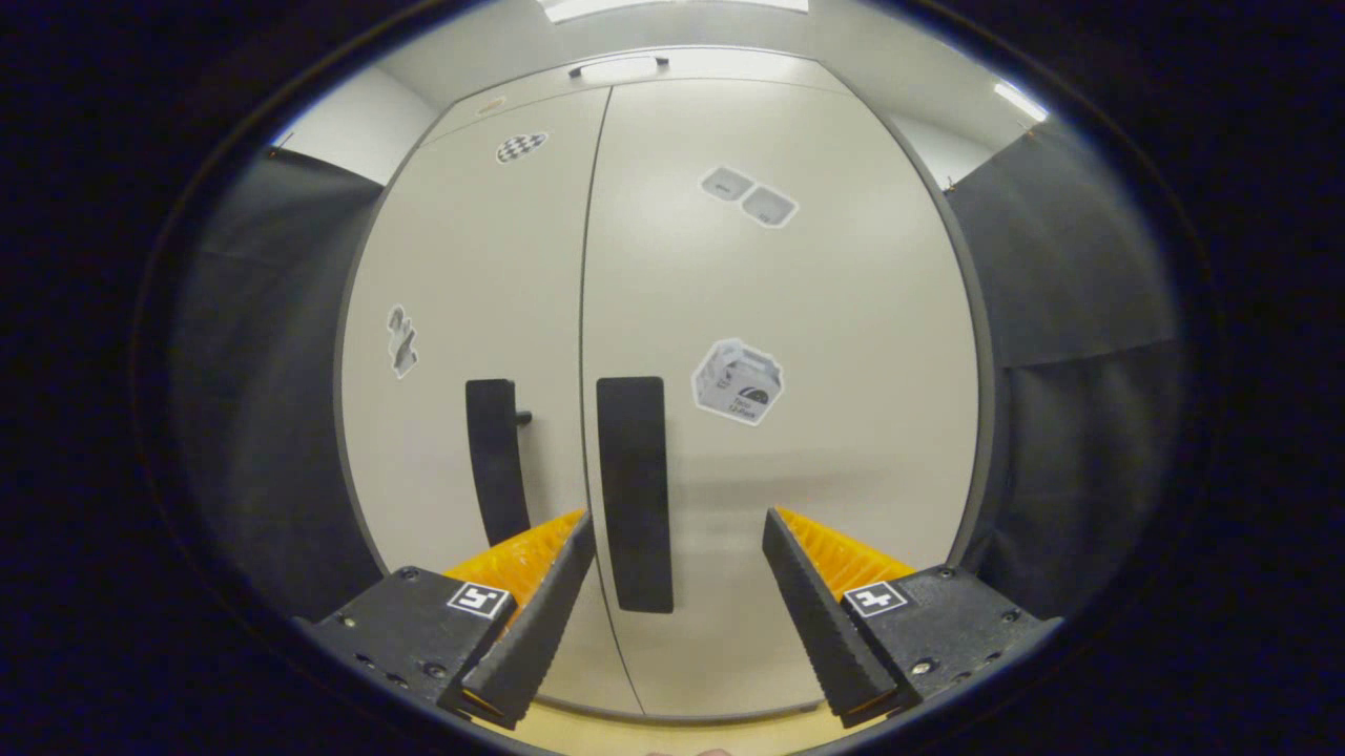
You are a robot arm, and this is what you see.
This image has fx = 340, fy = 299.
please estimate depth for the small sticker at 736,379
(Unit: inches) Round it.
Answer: Around 7in
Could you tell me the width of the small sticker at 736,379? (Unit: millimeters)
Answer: Around 45mm
